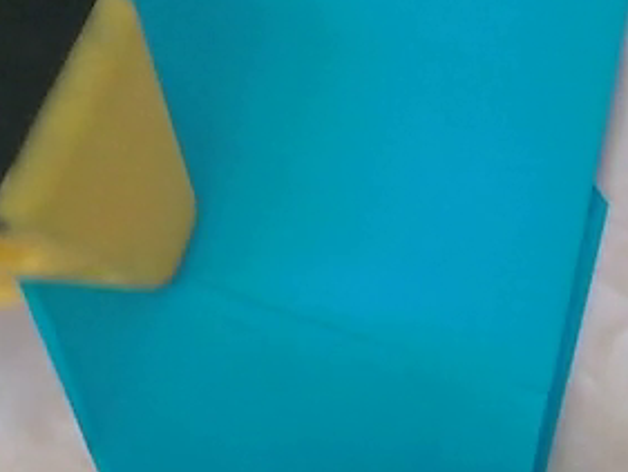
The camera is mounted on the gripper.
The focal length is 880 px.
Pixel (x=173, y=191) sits 0.13 m from the camera.
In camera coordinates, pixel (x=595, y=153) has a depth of 0.16 m.
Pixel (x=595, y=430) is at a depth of 0.14 m.
